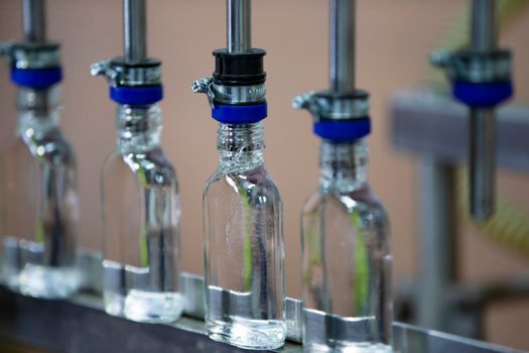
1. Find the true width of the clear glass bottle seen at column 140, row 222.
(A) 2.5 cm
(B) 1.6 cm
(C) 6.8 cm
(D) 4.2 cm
(D)
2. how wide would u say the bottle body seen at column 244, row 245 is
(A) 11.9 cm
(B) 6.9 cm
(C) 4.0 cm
(C)
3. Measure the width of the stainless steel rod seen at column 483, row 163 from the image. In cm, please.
1.3 cm
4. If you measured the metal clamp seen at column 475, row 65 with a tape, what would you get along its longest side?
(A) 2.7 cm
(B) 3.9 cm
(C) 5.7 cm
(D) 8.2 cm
(B)
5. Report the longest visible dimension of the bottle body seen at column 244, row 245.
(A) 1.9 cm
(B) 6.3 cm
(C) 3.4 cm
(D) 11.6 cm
(D)
